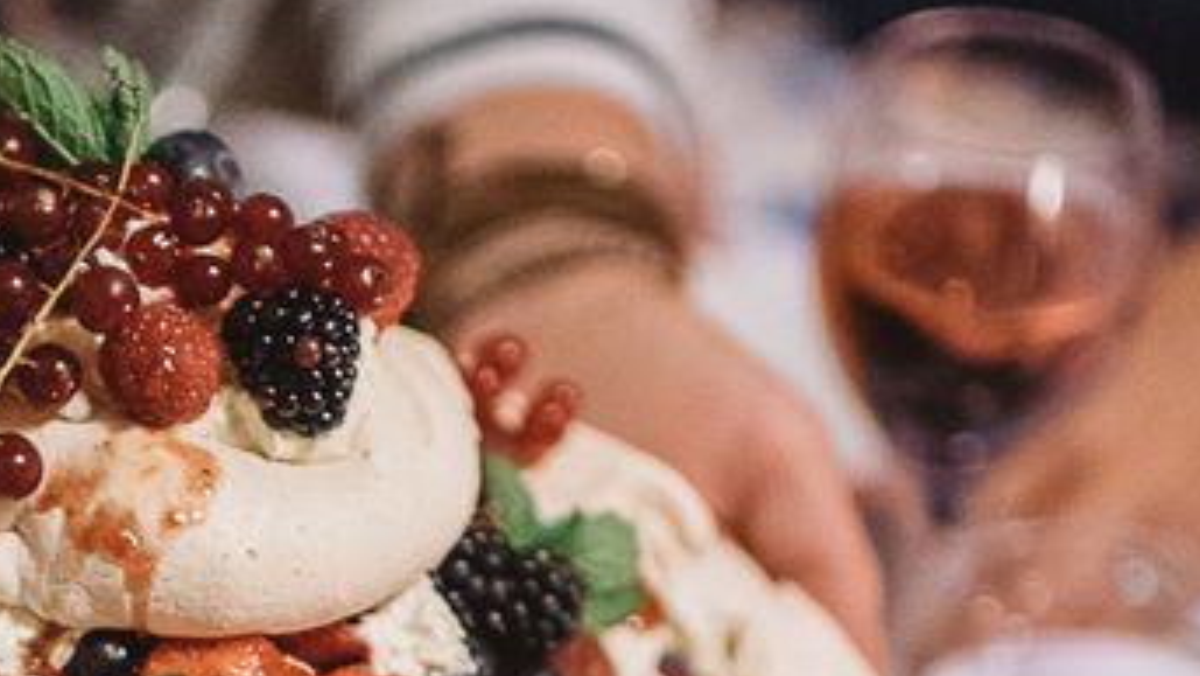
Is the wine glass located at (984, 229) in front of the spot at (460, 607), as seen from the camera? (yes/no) no
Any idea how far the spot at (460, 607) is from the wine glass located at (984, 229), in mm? 284
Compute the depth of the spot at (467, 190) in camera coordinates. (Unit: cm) 104.7
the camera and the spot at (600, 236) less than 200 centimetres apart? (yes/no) yes
